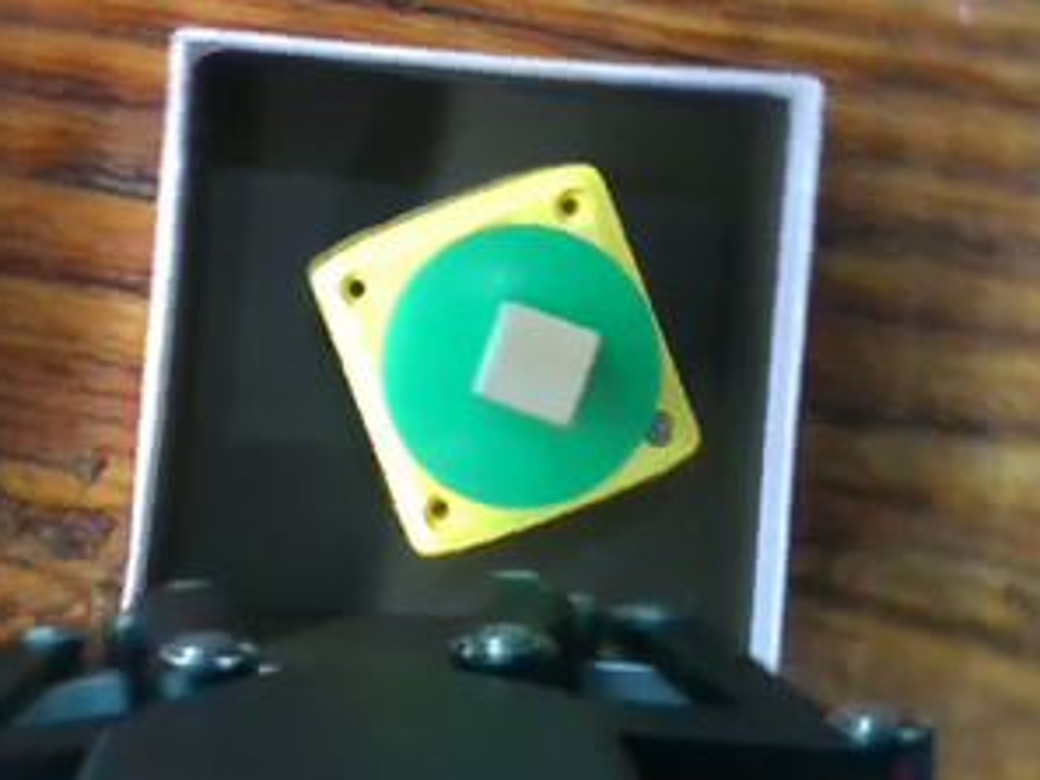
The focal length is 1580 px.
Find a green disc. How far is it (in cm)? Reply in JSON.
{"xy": [562, 459], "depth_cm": 34.8}
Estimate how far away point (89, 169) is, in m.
0.418
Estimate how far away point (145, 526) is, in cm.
39.6
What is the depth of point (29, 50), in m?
0.418
